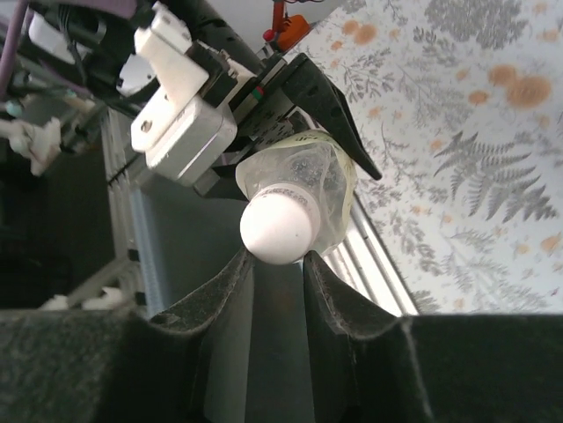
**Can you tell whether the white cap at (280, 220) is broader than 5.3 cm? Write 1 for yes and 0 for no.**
0

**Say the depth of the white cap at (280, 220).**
13.3 cm from the camera.

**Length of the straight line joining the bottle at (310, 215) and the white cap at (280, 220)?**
My estimate is 1.3 cm.

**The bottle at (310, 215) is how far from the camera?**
13.8 cm from the camera.

